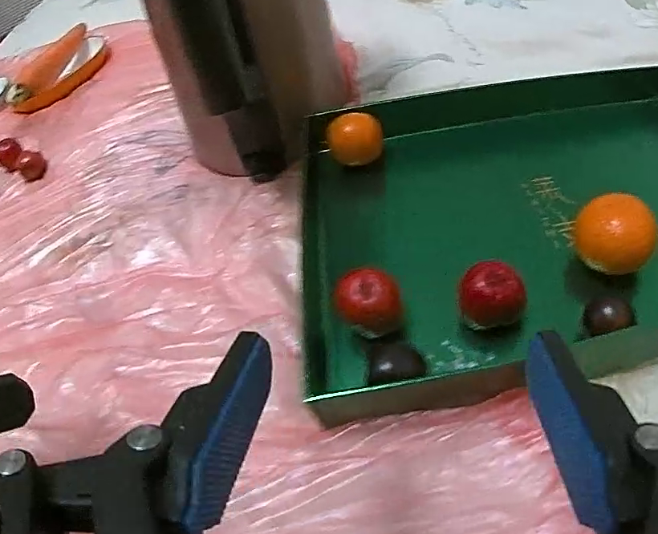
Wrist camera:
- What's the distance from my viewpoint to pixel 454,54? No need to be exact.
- 40 cm.
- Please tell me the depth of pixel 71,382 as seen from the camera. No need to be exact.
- 25 cm.
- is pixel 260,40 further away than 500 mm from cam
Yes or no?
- No.
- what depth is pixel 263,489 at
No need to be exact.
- 19 cm.
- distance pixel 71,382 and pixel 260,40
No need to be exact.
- 24 cm.
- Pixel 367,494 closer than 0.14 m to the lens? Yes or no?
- No.
